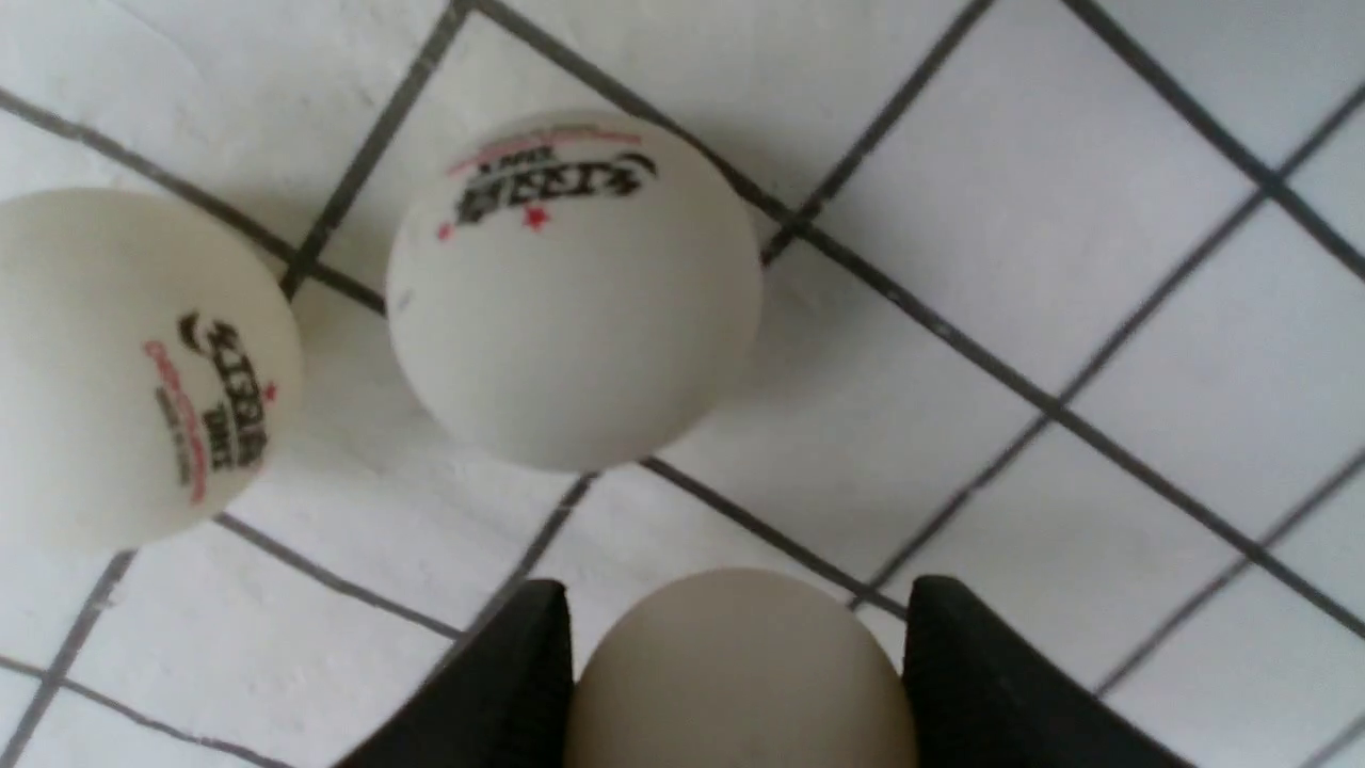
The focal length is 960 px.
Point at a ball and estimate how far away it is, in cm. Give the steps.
Pixel: (576, 273)
Endpoints: (438, 421), (711, 164)
Apparent size = √((711 - 438)² + (421 - 164)²) = 375 px
Actual size ≈ 3.8 cm
Depth = focal length × actual size / apparent size = 960 × 3.8 / 375 = 9.7 cm
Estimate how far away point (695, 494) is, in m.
0.140
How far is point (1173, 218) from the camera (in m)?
0.129
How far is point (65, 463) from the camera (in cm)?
9.2
